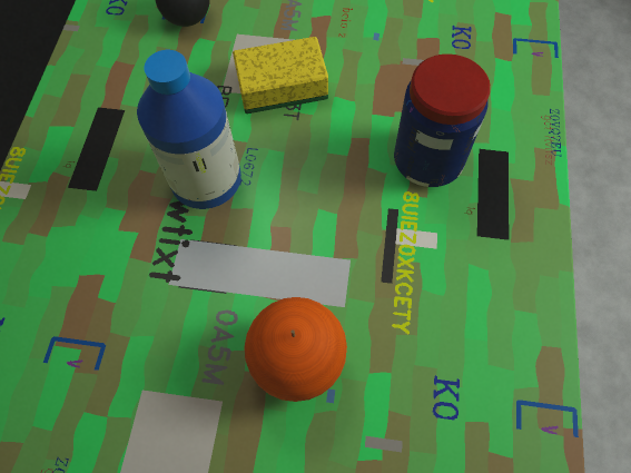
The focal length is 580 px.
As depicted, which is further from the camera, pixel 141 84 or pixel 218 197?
pixel 141 84

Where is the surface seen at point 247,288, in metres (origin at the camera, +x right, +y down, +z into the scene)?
(-0.059, 0.045, 0.499)

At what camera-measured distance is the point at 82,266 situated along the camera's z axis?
1.675ft

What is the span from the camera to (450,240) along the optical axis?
51.6cm

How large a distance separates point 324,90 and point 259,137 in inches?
3.13

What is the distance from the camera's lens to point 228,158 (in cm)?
49.3

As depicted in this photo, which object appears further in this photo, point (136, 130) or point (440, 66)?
point (136, 130)

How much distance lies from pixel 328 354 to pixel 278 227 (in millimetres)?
153

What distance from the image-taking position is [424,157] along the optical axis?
19.44 inches

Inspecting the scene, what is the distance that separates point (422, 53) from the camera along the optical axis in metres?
0.61

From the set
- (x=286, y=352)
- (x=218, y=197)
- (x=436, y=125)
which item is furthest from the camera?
(x=218, y=197)

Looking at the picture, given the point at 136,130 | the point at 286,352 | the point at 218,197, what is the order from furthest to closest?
the point at 136,130
the point at 218,197
the point at 286,352

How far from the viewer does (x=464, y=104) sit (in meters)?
0.44

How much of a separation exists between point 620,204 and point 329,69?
3.614 feet

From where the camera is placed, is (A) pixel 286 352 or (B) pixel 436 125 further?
(B) pixel 436 125

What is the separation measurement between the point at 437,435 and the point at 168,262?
0.882 feet

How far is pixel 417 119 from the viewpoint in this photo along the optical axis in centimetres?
46.1

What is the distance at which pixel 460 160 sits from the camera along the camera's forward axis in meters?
0.50

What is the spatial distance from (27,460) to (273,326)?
0.721ft

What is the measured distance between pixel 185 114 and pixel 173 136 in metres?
0.02

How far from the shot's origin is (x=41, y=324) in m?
0.49

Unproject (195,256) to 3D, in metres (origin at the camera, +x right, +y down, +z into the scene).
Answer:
(-0.107, 0.018, 0.513)

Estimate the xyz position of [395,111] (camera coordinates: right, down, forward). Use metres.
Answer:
(0.081, -0.125, 0.578)
